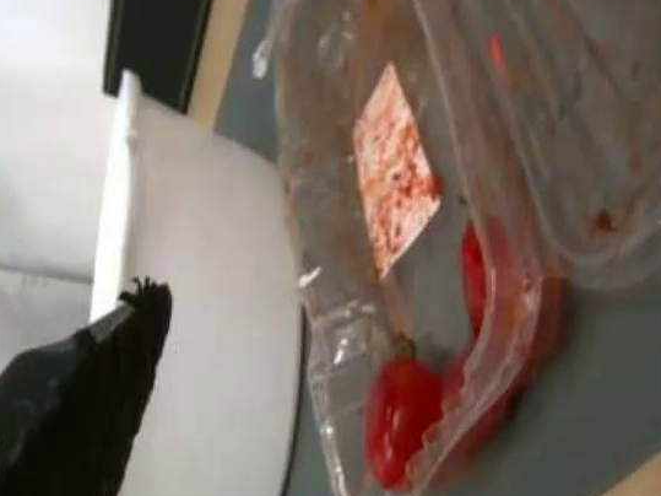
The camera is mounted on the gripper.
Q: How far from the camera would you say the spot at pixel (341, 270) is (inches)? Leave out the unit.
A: 9
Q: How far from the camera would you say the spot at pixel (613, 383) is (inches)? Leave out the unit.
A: 6
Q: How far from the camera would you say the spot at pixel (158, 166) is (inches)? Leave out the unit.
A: 11
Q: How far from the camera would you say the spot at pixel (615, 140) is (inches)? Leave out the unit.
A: 6
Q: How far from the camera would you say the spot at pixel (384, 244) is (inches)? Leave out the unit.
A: 9
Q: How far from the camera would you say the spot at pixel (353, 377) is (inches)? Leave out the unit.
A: 8
